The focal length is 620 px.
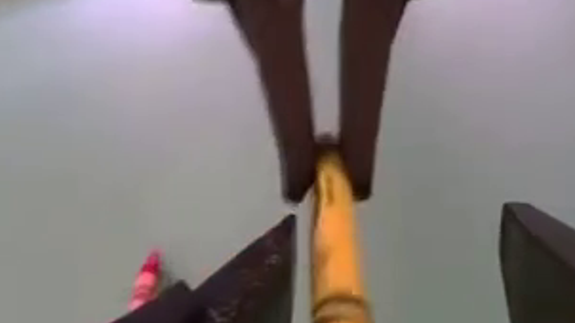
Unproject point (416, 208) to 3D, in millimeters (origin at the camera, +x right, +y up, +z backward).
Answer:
(50, -18, -236)

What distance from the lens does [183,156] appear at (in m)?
0.303

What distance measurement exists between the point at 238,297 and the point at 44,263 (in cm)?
22.8

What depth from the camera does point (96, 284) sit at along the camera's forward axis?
0.841 feet

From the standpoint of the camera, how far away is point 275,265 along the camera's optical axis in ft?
0.276

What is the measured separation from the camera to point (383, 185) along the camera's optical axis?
0.824ft

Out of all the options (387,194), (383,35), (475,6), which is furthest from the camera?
(475,6)

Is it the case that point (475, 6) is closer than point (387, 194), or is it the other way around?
point (387, 194)

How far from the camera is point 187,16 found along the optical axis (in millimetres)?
416

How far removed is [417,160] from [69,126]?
202mm

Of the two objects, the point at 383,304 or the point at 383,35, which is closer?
the point at 383,35

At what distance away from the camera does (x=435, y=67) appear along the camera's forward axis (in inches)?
11.76

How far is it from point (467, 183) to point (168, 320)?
0.624ft

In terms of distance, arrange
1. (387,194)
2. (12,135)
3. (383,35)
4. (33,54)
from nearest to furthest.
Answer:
(383,35)
(387,194)
(12,135)
(33,54)

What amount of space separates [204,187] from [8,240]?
95 millimetres

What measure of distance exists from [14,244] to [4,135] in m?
0.100

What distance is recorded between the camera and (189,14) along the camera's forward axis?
16.42 inches

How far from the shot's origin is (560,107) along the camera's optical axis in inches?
9.99

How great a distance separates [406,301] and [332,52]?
6.85 inches

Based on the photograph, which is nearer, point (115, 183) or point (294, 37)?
point (294, 37)

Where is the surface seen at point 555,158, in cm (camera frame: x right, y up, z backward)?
(10.5, 0.1, -23.4)

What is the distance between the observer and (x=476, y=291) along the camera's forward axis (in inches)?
7.96

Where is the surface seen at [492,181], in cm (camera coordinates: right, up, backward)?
(7.9, -0.8, -23.5)
